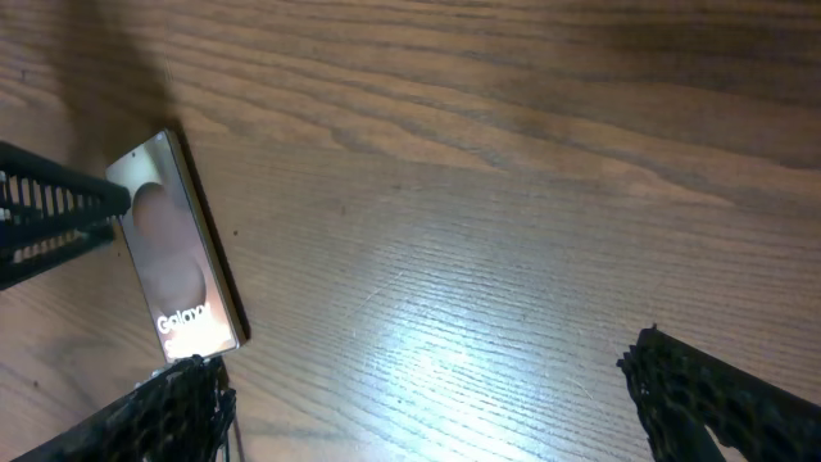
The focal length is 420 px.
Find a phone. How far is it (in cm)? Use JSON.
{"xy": [169, 241], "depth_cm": 29.9}
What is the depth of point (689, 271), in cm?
19.9
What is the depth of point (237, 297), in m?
0.292
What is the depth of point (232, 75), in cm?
27.9
